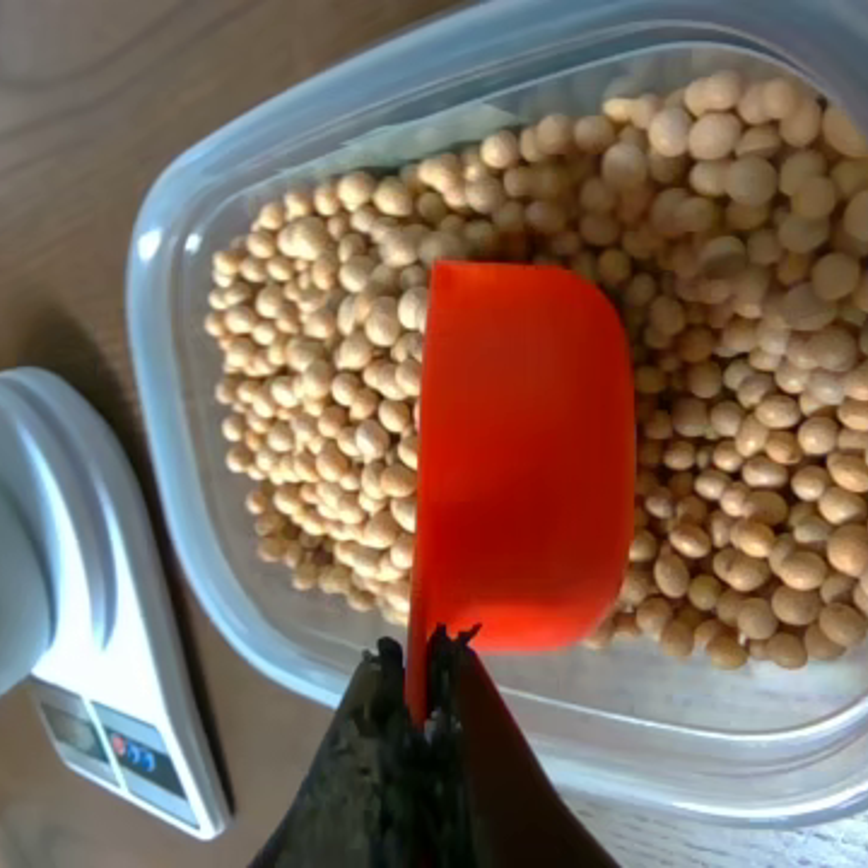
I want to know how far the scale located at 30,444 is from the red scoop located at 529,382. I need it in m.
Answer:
0.266 m
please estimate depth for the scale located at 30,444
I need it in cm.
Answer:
31.7 cm
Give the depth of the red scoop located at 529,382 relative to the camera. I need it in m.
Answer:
0.109 m
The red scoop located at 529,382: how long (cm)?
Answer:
5.7 cm
